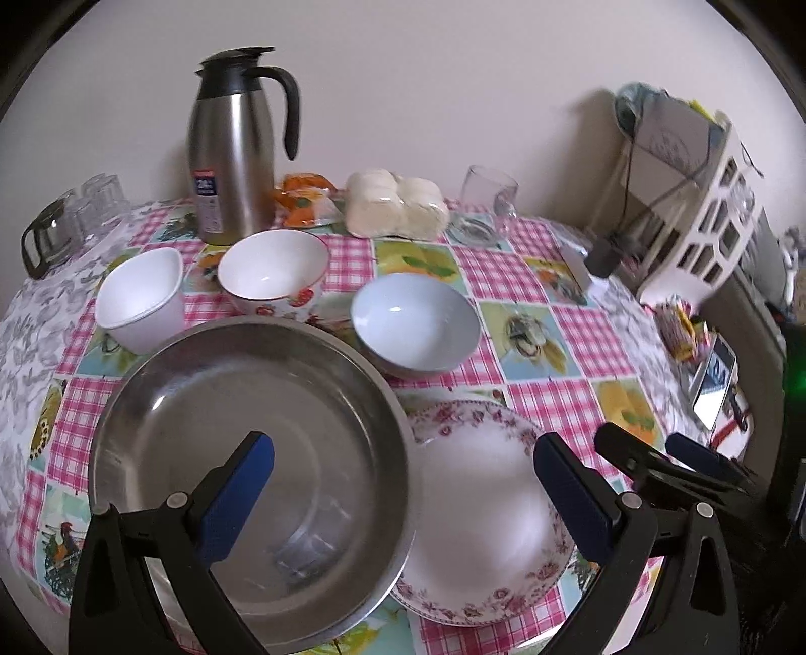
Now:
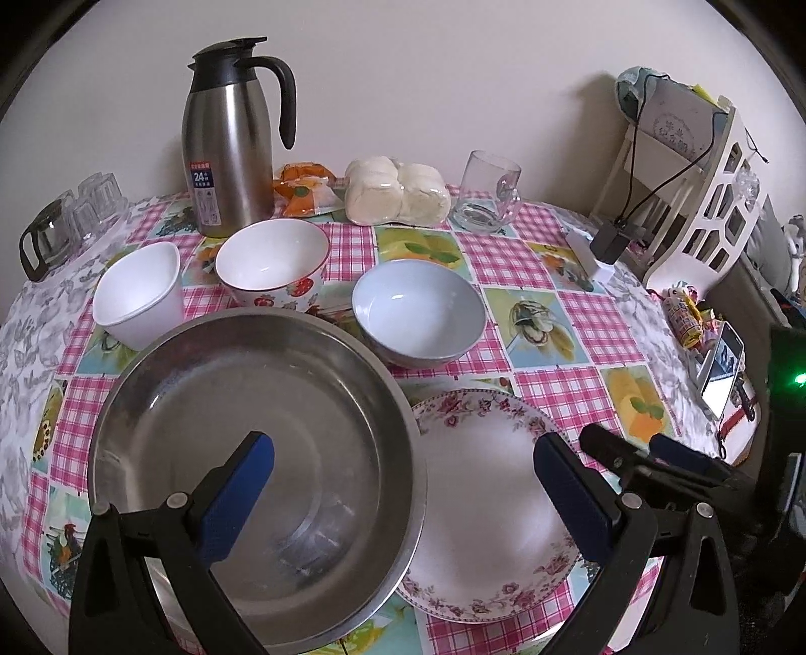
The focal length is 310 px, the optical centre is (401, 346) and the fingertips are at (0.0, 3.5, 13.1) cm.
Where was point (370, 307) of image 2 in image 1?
[368, 319]
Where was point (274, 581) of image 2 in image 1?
[272, 583]
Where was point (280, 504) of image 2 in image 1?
[279, 506]
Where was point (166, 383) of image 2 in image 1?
[169, 387]
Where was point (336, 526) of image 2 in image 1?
[333, 530]
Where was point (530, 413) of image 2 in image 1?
[522, 424]
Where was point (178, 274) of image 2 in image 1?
[180, 280]
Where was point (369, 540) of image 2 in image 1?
[365, 543]
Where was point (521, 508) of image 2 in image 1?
[513, 516]
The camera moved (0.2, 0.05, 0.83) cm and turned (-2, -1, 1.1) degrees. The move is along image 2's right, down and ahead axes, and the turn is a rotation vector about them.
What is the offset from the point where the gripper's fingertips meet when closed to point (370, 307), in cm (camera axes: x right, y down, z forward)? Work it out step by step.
Match in image 1: (368, 319)
Lens distortion: small
Without the rotation = (368, 319) rotated by (2, 1, -1.1) degrees = (373, 309)
Shift in x = 373 - 370 = 3 px, too small to triangulate
Depth ~ 26.8 cm
Right of the camera = (x - centre x) * depth / focal length = (370 - 401) * 26.8 / 310 = -2.7 cm
Down from the camera = (y - centre y) * depth / focal length = (307 - 346) * 26.8 / 310 = -3.4 cm
From the fingertips = (right, down, depth) - fingertips = (-2.7, -3.4, 26.8) - (0.0, 3.5, 13.1) = (-2.7, -6.9, 13.7) cm
Between the fingers? no
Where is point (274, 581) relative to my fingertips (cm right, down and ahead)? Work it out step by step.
Match in image 1: (272, 583)
Lens distortion: too large to triangulate
Depth ~ 12.5 cm
Right of the camera ~ -7.1 cm
Down from the camera ~ 13.2 cm
From the fingertips = (right, down, depth) - fingertips = (-7.1, 13.2, 12.5) - (0.0, 3.5, 13.1) = (-7.1, 9.7, -0.6) cm
Between the fingers? no
